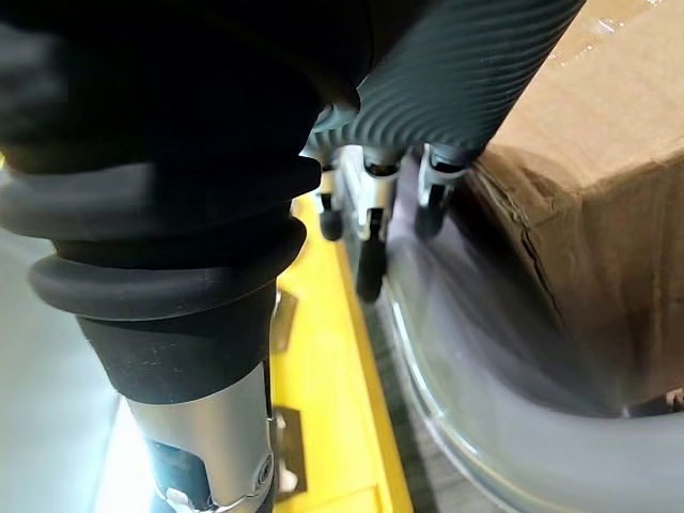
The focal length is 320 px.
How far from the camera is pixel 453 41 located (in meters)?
0.065

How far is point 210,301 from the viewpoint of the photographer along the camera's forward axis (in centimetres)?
5.6

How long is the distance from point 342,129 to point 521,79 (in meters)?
0.044

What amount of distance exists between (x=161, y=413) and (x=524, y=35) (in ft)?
0.352

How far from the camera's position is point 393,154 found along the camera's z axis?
10.7 cm

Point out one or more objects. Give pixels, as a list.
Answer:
- box (599, 139)

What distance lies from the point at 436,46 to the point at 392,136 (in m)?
0.026

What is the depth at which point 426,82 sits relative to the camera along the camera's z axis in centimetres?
7.5

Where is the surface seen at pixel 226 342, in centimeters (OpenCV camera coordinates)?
(-2.2, 1.4, 6.4)

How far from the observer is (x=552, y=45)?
0.071m

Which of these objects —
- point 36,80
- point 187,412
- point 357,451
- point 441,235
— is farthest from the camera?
point 357,451

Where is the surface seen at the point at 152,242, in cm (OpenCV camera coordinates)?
(-2.9, -0.5, 5.1)

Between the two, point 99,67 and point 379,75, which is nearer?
point 99,67

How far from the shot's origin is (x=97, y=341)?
0.062 meters

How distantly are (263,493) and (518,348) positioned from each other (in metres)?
0.103

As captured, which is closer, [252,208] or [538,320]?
[252,208]

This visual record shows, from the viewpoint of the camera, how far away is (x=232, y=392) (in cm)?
7.1

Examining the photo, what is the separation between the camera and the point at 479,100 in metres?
0.082
